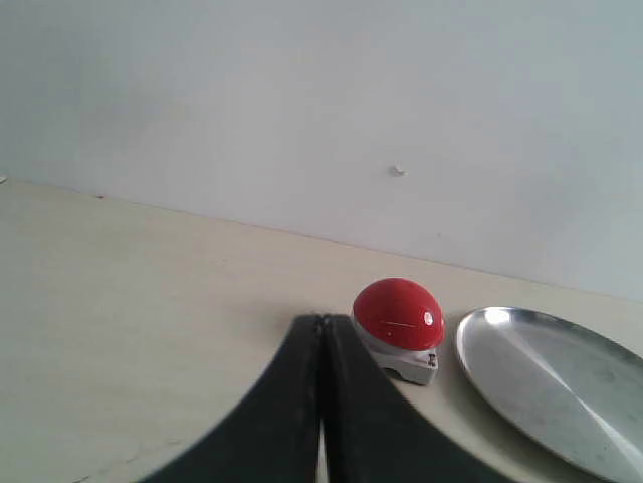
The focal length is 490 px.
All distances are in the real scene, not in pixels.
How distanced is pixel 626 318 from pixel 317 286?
0.438 meters

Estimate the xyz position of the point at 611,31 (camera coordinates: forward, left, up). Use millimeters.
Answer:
(542, -317, 203)

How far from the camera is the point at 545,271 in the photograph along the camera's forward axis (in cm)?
70.0

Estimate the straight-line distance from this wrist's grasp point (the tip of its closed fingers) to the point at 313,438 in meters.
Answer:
0.046

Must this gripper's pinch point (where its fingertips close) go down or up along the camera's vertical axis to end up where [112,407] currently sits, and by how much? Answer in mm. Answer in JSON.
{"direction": "down", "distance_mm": 104}

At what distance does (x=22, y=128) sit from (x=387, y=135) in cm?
44.4

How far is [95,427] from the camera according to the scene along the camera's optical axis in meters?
0.342

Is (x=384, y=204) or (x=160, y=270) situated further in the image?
(x=384, y=204)

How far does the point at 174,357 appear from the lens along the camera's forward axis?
421 mm

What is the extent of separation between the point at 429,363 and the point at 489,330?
0.138 metres

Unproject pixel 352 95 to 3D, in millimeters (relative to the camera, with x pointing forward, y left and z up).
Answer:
(581, -38, 145)

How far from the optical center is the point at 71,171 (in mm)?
636

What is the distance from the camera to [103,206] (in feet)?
2.110

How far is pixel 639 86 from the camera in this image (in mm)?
571

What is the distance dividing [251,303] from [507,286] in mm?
375

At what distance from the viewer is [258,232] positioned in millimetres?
672

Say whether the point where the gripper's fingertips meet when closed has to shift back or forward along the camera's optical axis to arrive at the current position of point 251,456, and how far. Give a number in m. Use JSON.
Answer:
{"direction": "back", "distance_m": 0.056}

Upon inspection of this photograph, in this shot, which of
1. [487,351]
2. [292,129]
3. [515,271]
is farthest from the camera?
[515,271]

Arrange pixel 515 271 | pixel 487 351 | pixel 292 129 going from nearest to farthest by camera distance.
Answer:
pixel 487 351 < pixel 292 129 < pixel 515 271

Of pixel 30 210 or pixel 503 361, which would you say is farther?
pixel 30 210

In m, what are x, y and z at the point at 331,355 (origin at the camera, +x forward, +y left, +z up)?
(0.095, -0.002, -0.026)

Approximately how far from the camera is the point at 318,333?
0.339ft

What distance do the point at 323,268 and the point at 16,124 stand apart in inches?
16.20

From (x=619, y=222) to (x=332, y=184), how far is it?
1.259 feet

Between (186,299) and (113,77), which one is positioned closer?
(186,299)

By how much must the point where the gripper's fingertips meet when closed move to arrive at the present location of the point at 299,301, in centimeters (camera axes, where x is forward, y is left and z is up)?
(42.1, 2.3, -5.8)

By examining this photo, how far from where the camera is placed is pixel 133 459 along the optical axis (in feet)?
1.071
